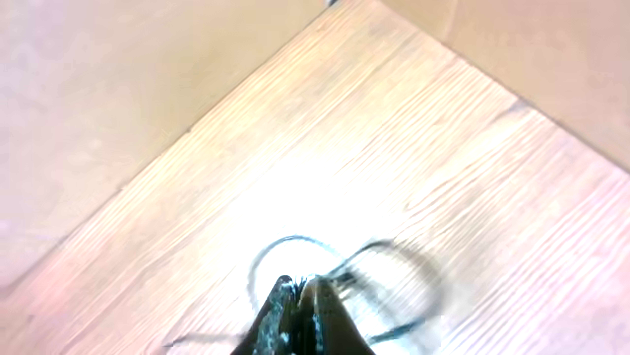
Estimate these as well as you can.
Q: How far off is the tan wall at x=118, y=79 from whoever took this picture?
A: 444 mm
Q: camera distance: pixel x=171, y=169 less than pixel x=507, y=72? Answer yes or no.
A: no
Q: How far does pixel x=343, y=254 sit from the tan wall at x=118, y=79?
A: 408 mm
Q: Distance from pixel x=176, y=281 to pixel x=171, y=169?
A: 198 mm
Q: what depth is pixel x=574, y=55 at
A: 393 mm
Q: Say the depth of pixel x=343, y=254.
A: 487 mm
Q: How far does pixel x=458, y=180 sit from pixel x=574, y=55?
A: 208 mm
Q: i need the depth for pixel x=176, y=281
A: 520 mm
